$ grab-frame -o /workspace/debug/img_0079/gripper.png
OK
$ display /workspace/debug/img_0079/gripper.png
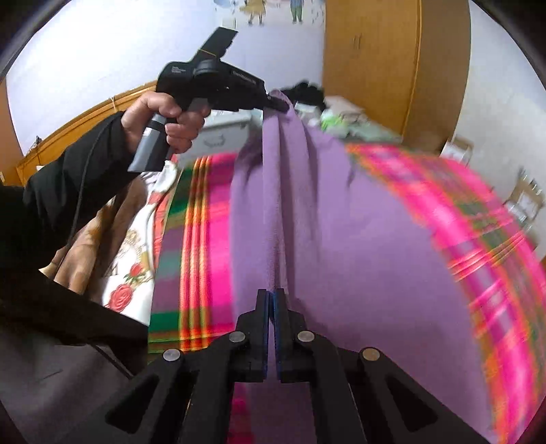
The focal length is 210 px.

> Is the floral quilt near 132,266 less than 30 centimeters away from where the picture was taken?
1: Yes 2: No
2
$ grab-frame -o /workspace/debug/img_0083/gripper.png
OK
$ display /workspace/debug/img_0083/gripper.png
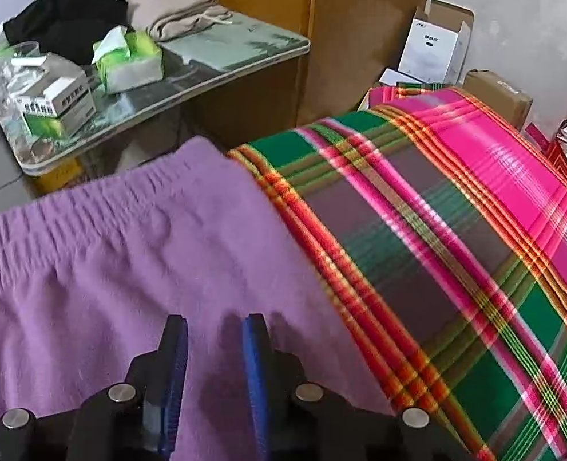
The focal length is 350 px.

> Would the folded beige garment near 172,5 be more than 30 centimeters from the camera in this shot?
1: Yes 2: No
1
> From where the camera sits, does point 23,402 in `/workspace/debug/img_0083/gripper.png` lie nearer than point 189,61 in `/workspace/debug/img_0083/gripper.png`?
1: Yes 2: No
1
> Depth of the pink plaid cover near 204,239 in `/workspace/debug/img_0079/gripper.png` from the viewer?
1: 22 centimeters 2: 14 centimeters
1
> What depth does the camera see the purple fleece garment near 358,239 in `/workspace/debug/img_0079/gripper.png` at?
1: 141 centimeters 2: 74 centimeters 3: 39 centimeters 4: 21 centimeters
4
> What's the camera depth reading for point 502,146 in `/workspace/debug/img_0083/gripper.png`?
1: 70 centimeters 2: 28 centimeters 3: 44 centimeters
2
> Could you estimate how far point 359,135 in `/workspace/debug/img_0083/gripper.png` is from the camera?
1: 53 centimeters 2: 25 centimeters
2
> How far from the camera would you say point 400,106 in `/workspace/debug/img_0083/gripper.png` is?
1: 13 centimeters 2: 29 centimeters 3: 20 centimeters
2
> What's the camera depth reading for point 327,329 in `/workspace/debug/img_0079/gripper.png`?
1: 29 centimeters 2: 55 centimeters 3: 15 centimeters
3
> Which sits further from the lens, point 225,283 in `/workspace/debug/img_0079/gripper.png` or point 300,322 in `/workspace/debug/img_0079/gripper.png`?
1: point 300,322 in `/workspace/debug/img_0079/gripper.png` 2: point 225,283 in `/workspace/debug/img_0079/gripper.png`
2
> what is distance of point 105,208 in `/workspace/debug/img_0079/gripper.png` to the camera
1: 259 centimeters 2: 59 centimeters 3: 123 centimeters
2
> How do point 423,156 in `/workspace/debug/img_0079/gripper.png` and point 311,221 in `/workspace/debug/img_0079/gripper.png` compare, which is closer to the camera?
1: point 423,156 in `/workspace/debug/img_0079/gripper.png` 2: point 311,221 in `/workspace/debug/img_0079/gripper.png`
2
